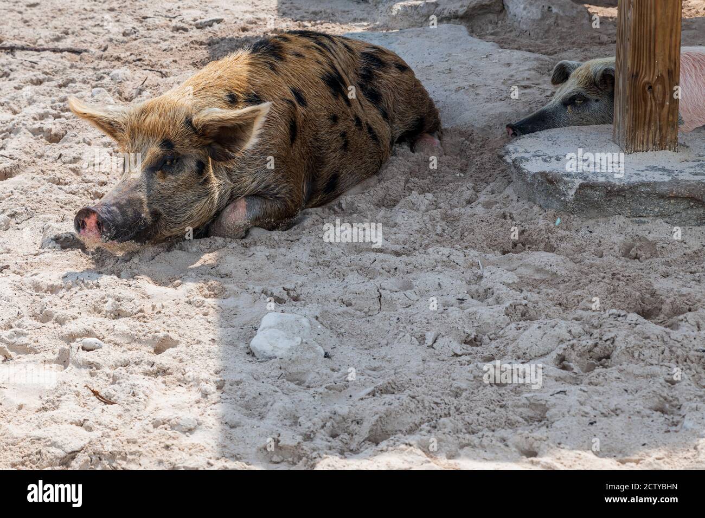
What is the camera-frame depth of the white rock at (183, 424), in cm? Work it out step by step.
Edges: (168, 422), (197, 426)
Actual size across the line of sight ~ 10.9 cm
Size in pixels = sqrt((197 - 168)**2 + (426 - 422)**2) = 29 px
Focal length ~ 740 px
Distance = focal length * actual size / size in pixels = 740 * 10.9 / 29 = 278.1 cm
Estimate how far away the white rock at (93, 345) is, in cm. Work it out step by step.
Edges: (80, 344), (103, 344)
Actual size across the line of sight ~ 10.1 cm
Size in pixels = 103 - 80 = 23 px
Distance = focal length * actual size / size in pixels = 740 * 10.1 / 23 = 325.0 cm
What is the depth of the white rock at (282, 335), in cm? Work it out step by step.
Edges: (250, 349), (321, 347)
Actual size across the line of sight ~ 32.4 cm
Size in pixels = sqrt((321 - 250)**2 + (349 - 347)**2) = 71 px
Distance = focal length * actual size / size in pixels = 740 * 32.4 / 71 = 337.7 cm
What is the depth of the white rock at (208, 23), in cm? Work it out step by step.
Edges: (194, 25), (223, 19)
Actual size across the line of sight ~ 34.4 cm
Size in pixels = sqrt((223 - 194)**2 + (25 - 19)**2) = 30 px
Distance = focal length * actual size / size in pixels = 740 * 34.4 / 30 = 848.5 cm
